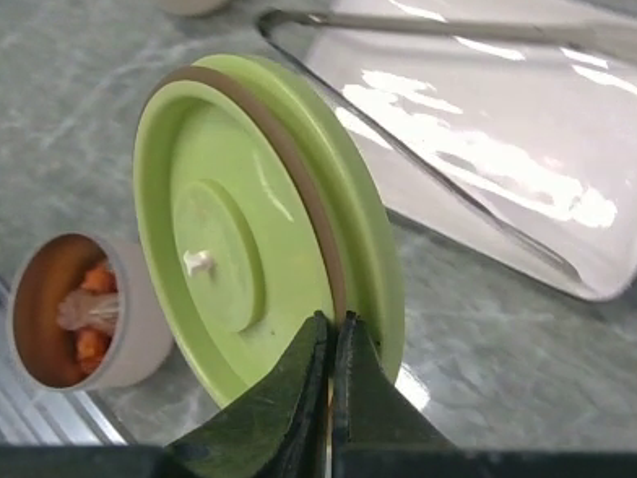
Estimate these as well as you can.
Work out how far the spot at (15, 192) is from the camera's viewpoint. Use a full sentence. The depth of the spot at (15, 192) is 612 mm.
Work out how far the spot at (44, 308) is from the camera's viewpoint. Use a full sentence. The depth of the spot at (44, 308) is 507 mm.
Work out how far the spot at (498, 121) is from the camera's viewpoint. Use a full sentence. The depth of the spot at (498, 121) is 384 mm.
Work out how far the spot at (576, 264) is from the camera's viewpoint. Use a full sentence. The depth of the spot at (576, 264) is 342 mm.
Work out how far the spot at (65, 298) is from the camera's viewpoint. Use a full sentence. The depth of the spot at (65, 298) is 508 mm.
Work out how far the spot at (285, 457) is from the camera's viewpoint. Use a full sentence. The depth of the spot at (285, 457) is 74 mm.
